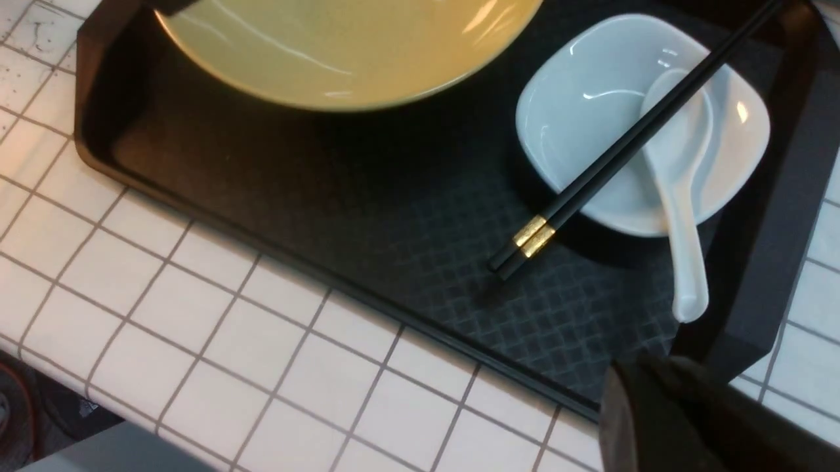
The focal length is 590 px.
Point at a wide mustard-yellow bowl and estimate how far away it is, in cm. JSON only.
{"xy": [354, 52], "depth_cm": 36.7}
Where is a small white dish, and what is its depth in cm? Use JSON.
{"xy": [578, 131], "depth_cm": 35.6}
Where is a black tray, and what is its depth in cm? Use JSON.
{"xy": [328, 196], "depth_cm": 36.5}
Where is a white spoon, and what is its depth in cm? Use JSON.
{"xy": [682, 196], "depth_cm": 32.2}
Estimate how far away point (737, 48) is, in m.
0.350
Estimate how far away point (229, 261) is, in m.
0.357
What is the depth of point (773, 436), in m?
0.083
